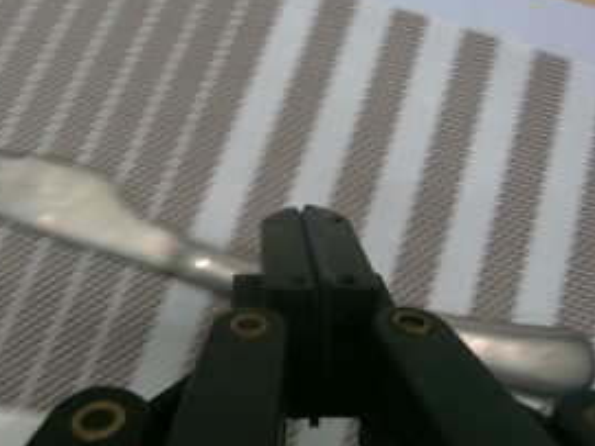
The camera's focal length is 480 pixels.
### If I'm looking through this camera, how far away is the striped placemat at 470,121? Reply in plain English.
About 14.9 cm from the camera.

### If I'm looking through this camera, how far away is the knife at 66,205? Reply in plain English.
About 13.1 cm from the camera.

### If I'm looking through this camera, how far away is the point at 416,190? Reply in plain English.
About 14.2 cm from the camera.

### If I'm looking through this camera, how far away is the point at 427,31? Reply in plain English.
About 15.5 cm from the camera.

